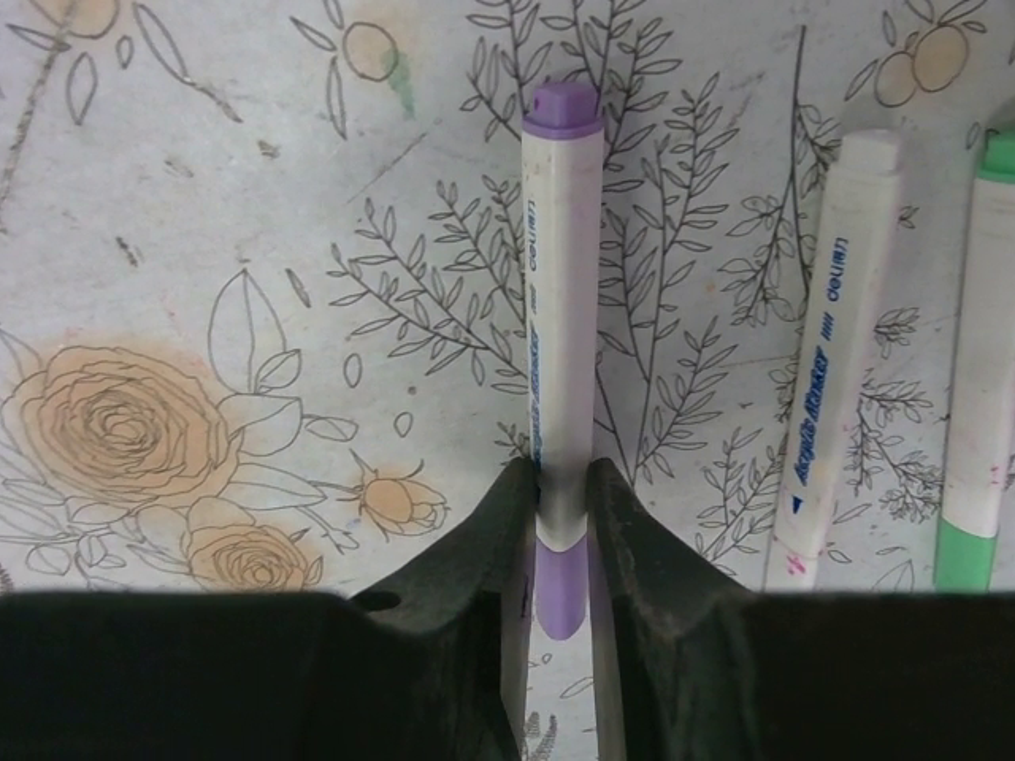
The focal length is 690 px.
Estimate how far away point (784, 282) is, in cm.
13.3
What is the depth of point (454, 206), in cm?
11.9
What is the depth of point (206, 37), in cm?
10.2
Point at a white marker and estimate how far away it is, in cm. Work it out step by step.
Pixel: (838, 365)
Opposite edges: (799, 355), (865, 367)
Span in the image = sqrt((865 - 799)**2 + (367 - 355)**2) = 67 px
Physical span ~ 1.2 cm
Distance = focal length * physical span / span in the image = 690 * 1.2 / 67 = 12.4 cm
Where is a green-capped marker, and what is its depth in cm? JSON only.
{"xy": [996, 351], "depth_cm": 13.6}
